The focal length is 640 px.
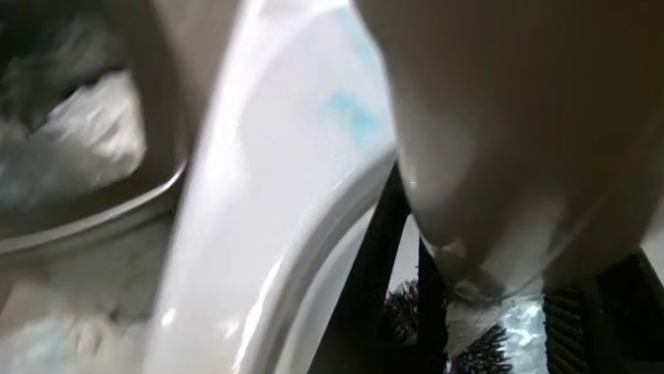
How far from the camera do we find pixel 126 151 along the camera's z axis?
0.550 metres

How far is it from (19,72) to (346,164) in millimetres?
371

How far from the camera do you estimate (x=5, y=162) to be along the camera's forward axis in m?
0.495

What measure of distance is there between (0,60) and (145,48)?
12.0 cm

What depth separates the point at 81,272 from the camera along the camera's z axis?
20.40 inches

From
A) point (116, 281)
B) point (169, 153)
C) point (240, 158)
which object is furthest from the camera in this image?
point (116, 281)

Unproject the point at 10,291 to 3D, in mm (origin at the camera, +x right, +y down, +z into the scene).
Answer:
(-346, 114, 754)

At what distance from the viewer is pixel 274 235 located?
297mm

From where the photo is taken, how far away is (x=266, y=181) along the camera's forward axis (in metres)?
0.297

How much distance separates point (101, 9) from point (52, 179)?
14.5cm

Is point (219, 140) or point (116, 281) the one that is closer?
point (219, 140)

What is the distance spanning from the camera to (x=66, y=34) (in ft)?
1.853

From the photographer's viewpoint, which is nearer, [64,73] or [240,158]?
[240,158]

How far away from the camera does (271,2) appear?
0.322 meters

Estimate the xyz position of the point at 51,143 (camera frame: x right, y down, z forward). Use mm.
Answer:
(-216, -33, 538)

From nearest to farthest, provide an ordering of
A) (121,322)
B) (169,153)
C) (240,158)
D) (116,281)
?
(240,158), (169,153), (116,281), (121,322)

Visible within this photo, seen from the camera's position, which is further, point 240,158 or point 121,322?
point 121,322

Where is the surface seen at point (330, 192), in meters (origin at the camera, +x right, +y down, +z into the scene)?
(0.000, 0.003, 0.294)

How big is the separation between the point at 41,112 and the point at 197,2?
0.336 m

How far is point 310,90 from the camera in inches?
12.04

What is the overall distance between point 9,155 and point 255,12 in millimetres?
273

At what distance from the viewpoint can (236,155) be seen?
30.1cm

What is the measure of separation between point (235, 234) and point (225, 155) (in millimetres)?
36
